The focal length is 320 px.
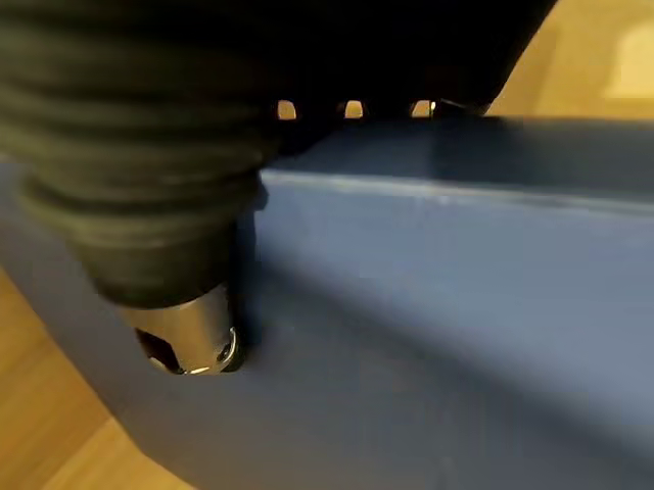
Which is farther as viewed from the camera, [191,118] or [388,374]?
[388,374]

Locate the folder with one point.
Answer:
[439, 305]

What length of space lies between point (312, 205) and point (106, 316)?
127 millimetres

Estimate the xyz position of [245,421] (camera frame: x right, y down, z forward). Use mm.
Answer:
(-29, 70, 141)

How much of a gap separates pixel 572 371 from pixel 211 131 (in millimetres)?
81

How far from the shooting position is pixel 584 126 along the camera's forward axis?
8.8 cm

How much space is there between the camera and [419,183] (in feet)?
0.17

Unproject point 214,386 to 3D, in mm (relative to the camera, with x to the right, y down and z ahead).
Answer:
(-40, 52, 134)

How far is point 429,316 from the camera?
67 mm

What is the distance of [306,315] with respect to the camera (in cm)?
8.4

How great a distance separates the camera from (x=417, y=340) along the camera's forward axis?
0.07 m

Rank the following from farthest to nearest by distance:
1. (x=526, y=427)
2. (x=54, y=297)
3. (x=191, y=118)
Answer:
(x=54, y=297), (x=526, y=427), (x=191, y=118)

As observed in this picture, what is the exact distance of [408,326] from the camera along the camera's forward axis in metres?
0.07

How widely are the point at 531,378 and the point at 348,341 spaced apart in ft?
0.13

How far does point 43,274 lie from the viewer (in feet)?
0.47

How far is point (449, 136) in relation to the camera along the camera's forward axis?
0.231ft

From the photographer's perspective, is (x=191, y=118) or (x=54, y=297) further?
(x=54, y=297)
